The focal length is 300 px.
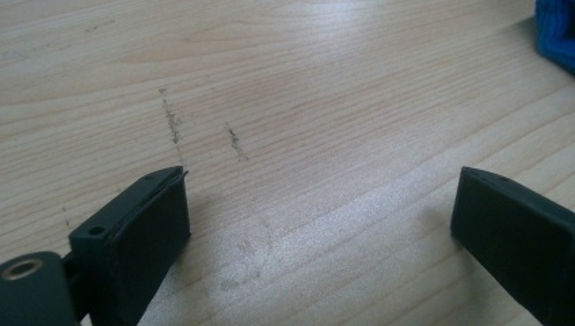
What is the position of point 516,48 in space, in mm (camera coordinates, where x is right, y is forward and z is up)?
(107, 137, 54)

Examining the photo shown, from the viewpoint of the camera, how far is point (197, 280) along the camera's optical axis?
0.300 ft

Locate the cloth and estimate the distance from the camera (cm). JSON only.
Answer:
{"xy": [558, 30], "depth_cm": 12.7}

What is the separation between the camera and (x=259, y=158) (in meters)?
0.111

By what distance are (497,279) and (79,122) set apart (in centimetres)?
15.2

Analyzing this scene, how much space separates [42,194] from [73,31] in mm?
87

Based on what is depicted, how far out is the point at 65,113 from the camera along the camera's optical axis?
121 millimetres

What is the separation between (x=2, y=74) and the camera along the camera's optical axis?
13.1 centimetres

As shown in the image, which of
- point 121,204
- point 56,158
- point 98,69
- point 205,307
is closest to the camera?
point 121,204

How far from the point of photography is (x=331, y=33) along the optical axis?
14.2 centimetres

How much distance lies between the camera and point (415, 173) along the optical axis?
0.354ft

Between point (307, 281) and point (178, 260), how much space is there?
0.137 ft

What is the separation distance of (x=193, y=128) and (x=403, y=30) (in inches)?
4.32

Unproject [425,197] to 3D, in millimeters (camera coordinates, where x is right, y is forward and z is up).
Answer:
(48, 104, -12)

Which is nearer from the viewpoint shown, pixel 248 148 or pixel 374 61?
pixel 248 148

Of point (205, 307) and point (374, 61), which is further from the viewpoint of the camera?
point (374, 61)

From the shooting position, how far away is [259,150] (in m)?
0.113

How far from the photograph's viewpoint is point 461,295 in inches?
3.51
